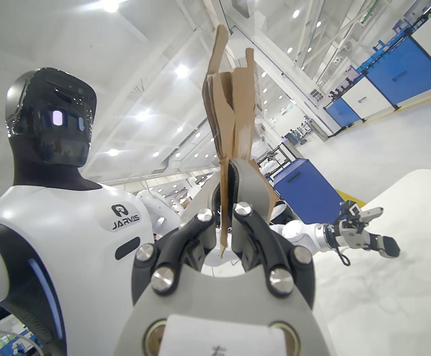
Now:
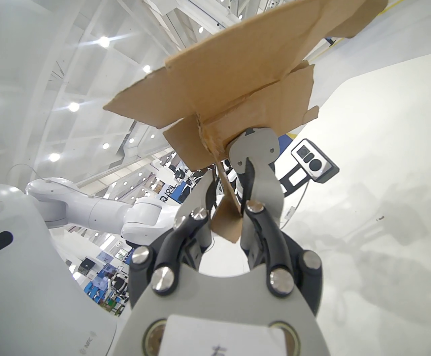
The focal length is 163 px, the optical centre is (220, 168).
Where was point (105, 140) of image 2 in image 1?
[157, 149]
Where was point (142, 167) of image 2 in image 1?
[179, 180]
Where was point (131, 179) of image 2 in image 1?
[166, 188]
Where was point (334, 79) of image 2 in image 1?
[396, 146]
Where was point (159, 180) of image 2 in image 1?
[188, 196]
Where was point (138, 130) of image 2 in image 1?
[186, 147]
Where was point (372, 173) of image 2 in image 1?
out of view
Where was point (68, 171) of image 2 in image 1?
[119, 166]
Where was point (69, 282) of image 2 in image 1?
hidden
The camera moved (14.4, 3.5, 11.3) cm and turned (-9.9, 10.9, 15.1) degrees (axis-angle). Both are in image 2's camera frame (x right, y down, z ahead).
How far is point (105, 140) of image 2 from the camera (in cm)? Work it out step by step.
In image 1: (157, 149)
Lens distortion: too large to triangulate
Estimated depth ≈ 496.5 cm
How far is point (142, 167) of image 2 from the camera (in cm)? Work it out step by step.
In image 1: (179, 180)
Lens distortion: small
With the camera's turn undone = (179, 180) rotated by (9.9, -10.9, -15.1) degrees = (146, 167)
Disparity in x = 146 - 142 = 4 px, too small to triangulate
Estimated depth ≈ 626.7 cm
